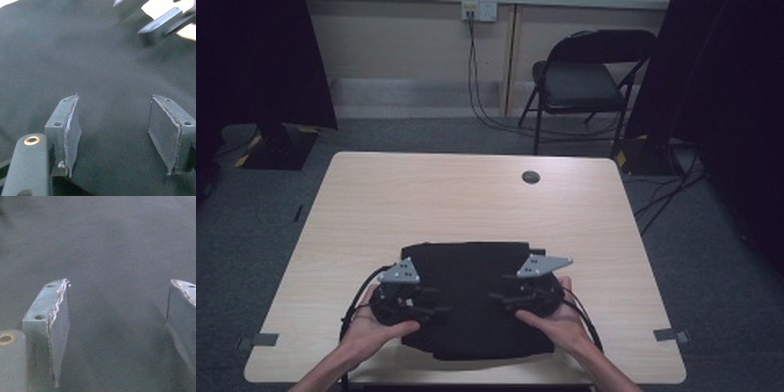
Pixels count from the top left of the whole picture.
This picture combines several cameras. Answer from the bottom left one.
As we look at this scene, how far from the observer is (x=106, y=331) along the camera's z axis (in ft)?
0.46

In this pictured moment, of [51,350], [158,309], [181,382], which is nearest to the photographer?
[51,350]

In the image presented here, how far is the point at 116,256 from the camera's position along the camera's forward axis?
0.18 metres

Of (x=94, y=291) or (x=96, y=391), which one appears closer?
(x=96, y=391)

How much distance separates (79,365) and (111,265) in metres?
0.08

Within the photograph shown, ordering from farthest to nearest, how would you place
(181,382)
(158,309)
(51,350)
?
(158,309) → (181,382) → (51,350)

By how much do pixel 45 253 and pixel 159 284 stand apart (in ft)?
0.28

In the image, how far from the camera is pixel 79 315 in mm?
147

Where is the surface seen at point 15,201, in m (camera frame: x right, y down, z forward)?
(-0.070, -0.079, 0.199)

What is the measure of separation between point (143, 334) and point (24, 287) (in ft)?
0.28

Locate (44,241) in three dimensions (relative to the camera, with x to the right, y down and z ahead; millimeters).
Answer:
(-41, -41, 180)

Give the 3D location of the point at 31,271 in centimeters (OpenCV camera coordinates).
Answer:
(-4.7, -1.6, 16.6)

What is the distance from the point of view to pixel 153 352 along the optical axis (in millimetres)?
127

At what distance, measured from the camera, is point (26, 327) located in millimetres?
69

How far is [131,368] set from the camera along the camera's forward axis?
0.394ft

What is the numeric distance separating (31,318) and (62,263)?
10.6cm

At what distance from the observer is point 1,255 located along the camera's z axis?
170 mm

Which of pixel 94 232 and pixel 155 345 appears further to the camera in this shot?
pixel 94 232

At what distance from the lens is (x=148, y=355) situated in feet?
0.41

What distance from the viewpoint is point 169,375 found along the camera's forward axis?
0.378ft

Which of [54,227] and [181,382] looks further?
[54,227]

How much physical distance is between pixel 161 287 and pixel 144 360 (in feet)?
0.21

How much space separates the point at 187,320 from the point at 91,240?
0.12 m
